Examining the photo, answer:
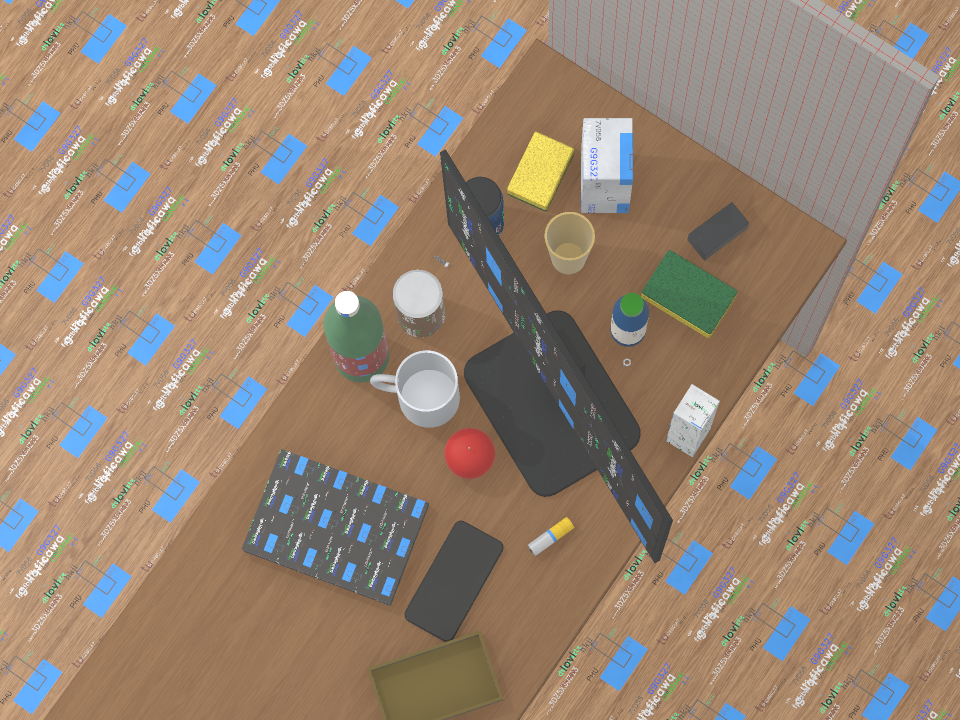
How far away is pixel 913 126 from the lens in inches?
128.15

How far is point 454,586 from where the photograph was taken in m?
3.545

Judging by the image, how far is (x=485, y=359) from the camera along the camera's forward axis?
361.0cm

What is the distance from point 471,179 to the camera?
353.7cm

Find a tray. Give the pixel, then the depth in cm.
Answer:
(437,681), 352.3 cm

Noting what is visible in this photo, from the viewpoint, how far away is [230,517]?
140.93 inches

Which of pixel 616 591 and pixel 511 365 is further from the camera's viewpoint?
pixel 616 591

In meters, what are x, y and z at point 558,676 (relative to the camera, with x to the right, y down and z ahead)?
(0.130, 0.524, 4.398)

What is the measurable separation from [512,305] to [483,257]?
7.3 cm

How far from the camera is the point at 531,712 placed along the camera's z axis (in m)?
4.386

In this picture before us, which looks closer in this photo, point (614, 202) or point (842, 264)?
point (614, 202)

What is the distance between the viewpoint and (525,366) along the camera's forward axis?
3607 mm

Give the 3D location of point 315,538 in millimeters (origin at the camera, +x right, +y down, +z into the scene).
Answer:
(-220, 238, 3550)

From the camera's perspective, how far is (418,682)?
11.559 ft

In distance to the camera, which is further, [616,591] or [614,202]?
[616,591]

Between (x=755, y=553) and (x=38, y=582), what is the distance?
1.200 metres

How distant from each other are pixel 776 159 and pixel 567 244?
1.043 ft

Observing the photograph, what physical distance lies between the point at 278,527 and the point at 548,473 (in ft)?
1.211
